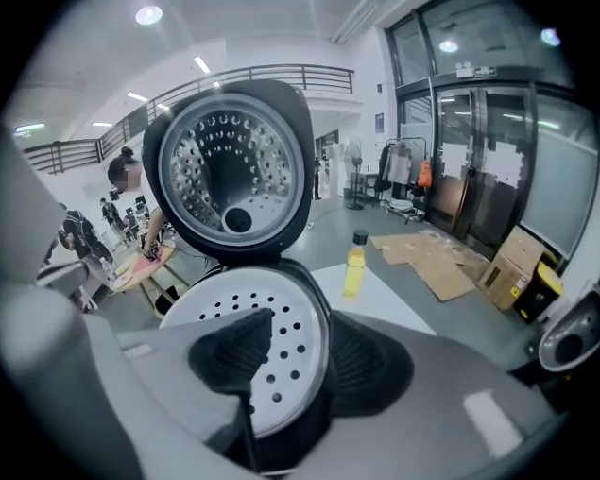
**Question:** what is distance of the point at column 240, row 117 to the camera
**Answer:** approx. 14 cm

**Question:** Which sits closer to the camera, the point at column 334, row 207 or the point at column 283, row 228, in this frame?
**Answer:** the point at column 283, row 228

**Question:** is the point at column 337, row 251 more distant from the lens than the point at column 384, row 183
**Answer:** no

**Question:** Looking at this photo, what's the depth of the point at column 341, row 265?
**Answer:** approx. 53 cm

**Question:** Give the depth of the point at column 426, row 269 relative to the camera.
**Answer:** approx. 133 cm

